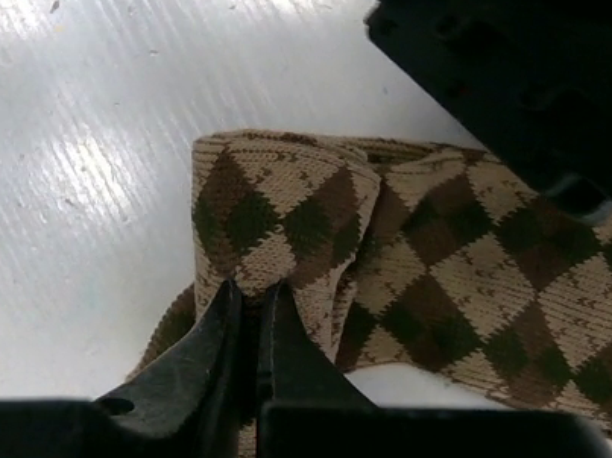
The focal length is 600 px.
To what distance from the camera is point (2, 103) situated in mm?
183

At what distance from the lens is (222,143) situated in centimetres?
13.9

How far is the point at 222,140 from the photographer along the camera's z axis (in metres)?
0.140

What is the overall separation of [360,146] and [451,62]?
0.191 feet

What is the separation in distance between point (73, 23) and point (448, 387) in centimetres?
16.5

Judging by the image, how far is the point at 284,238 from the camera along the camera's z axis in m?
0.138

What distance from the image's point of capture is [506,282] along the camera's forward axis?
6.74 inches

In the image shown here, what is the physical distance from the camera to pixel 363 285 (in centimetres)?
17.3

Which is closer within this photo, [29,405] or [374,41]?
[29,405]

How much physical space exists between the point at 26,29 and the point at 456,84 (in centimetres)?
14.1

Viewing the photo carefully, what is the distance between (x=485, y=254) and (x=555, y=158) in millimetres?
77

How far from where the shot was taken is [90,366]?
191 millimetres

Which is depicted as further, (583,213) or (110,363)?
(110,363)

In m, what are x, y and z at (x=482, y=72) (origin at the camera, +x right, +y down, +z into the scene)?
(0.031, -0.027, 0.105)

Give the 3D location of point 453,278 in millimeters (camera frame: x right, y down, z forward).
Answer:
(42, 14, 172)

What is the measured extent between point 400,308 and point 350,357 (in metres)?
0.021

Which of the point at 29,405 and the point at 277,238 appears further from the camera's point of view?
the point at 277,238

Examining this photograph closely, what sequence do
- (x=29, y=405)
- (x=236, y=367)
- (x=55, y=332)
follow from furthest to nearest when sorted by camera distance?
1. (x=55, y=332)
2. (x=236, y=367)
3. (x=29, y=405)

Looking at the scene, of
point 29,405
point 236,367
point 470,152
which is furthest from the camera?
point 470,152

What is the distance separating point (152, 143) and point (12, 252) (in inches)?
2.27

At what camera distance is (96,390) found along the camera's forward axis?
0.192m

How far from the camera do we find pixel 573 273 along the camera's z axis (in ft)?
0.565

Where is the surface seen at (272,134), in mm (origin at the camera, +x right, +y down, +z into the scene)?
(-8, -23, 144)
